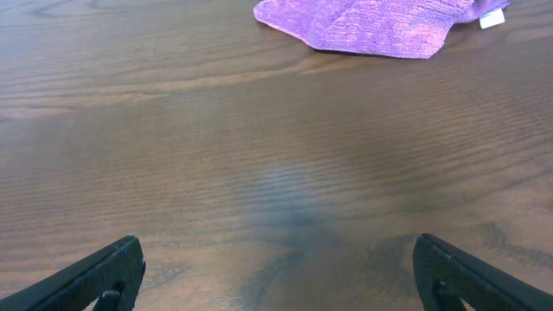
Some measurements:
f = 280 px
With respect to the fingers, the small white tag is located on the right.
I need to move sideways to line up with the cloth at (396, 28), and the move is twelve centimetres to the right.
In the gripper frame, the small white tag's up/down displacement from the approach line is eight centimetres up.
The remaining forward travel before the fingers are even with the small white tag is twenty-six centimetres.
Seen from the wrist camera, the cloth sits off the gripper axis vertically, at seven centimetres up.
